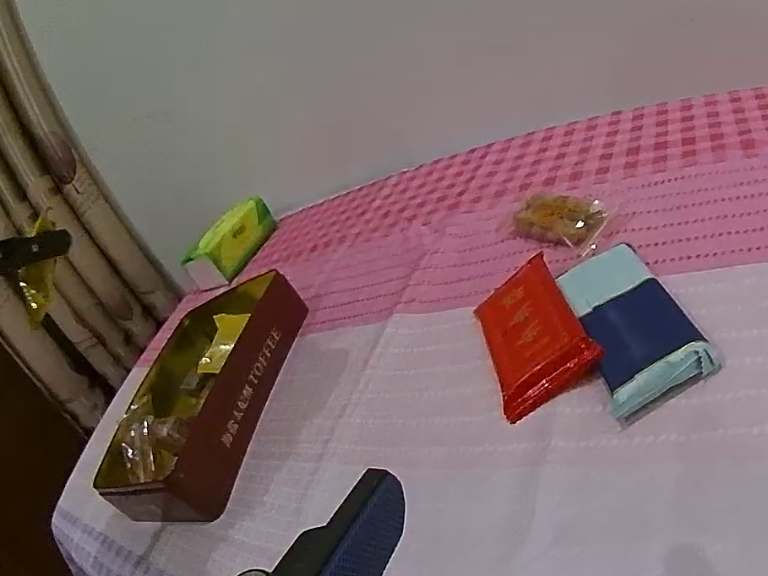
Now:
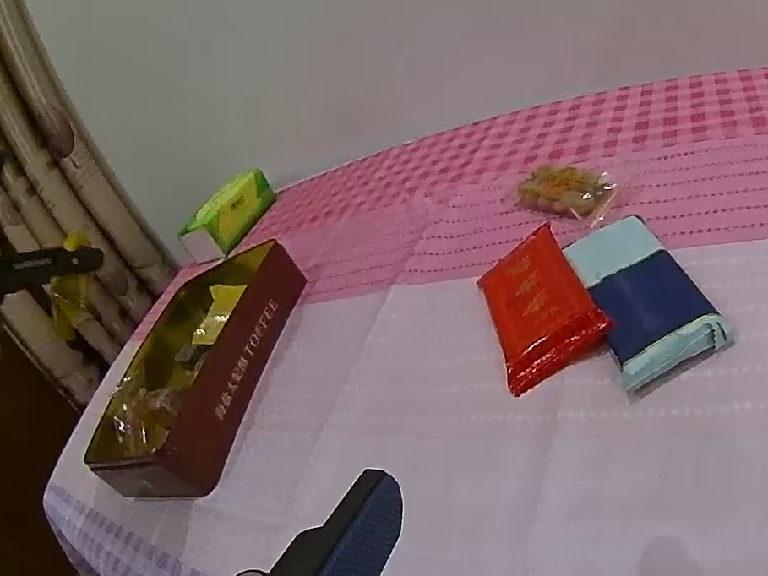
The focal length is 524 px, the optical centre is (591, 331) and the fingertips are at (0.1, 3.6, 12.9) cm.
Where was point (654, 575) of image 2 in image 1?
out of view
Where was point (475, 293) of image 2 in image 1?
[471, 322]
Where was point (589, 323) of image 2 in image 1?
[580, 351]
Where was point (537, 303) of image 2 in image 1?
[530, 333]
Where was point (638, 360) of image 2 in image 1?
[627, 387]
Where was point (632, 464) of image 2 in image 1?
[621, 489]
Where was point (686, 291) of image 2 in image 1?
[674, 318]
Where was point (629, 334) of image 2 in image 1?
[619, 362]
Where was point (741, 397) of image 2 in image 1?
[726, 422]
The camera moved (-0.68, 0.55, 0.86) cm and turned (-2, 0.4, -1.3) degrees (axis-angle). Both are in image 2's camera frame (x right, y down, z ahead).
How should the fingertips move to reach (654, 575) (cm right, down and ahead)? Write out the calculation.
In image 1: out of view, so can't triangulate
Estimated depth ≈ 18.2 cm
Right of the camera ≈ 2.4 cm
Down from the camera ≈ 9.2 cm
Offset = (right, down, depth) - fingertips = (2.4, 9.2, 18.2) - (0.1, 3.6, 12.9) = (2.3, 5.6, 5.3) cm
Would the fingertips close on that exact spot? no
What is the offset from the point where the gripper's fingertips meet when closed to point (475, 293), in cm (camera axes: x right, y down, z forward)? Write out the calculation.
In image 1: (471, 322)
Lens distortion: small
Without the rotation = (471, 322) rotated by (2, -0.4, 1.3) degrees = (467, 301)
Shift in x = 467 - 475 = -8 px, too small to triangulate
Estimated depth ≈ 33.8 cm
Right of the camera = (x - centre x) × depth / focal length = (475 - 591) × 33.8 / 524 = -7.5 cm
Down from the camera = (y - centre y) × depth / focal length = (293 - 331) × 33.8 / 524 = -2.5 cm
Offset = (right, down, depth) - fingertips = (-7.5, -2.5, 33.8) - (0.1, 3.6, 12.9) = (-7.6, -6.1, 20.9) cm
Would the fingertips close on that exact spot? no
